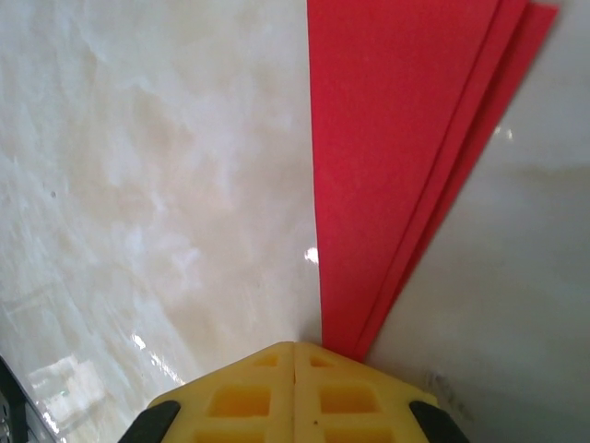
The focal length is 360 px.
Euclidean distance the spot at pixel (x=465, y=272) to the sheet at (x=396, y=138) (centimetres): 2.7
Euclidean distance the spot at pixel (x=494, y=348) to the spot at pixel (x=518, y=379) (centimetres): 0.6
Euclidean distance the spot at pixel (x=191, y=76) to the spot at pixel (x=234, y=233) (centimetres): 4.4
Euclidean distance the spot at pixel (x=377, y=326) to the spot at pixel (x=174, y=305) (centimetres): 7.4
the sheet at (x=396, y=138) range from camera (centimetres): 6.6
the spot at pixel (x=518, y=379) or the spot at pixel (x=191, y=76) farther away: spot at pixel (x=191, y=76)
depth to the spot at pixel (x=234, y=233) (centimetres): 9.8
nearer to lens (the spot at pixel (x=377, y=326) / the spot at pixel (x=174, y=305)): spot at pixel (x=377, y=326)
